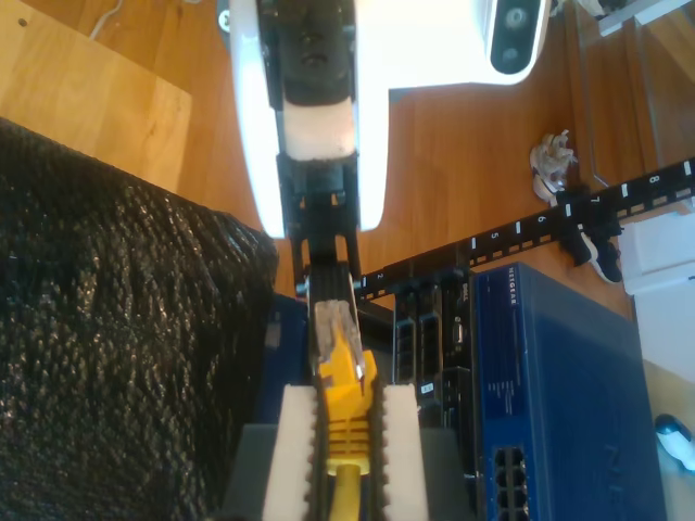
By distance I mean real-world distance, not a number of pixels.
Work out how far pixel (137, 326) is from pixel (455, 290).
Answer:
26.0cm.
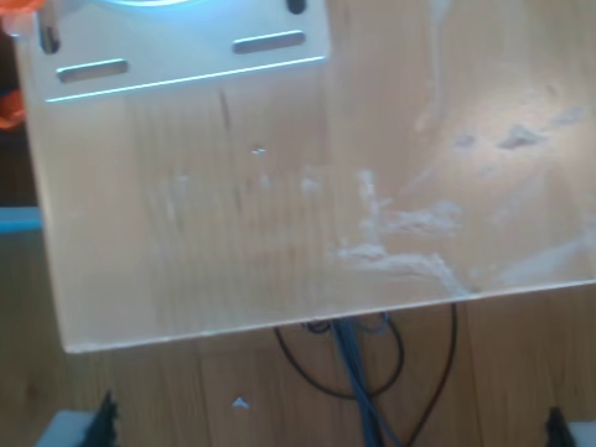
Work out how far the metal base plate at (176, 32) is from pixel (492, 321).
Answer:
77.8cm.
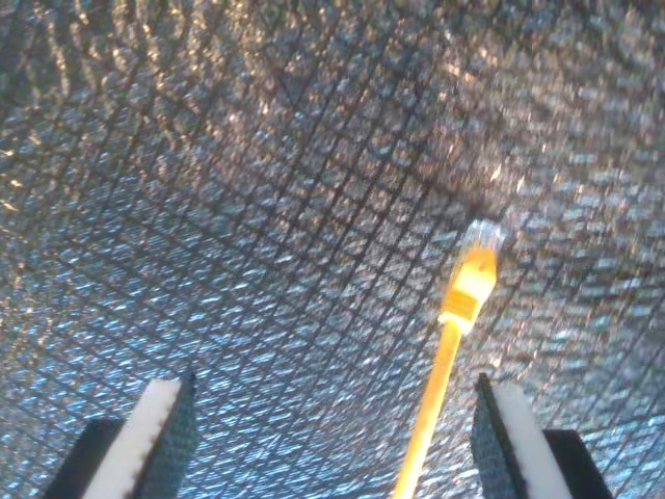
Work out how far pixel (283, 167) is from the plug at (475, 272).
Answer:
7.6cm.
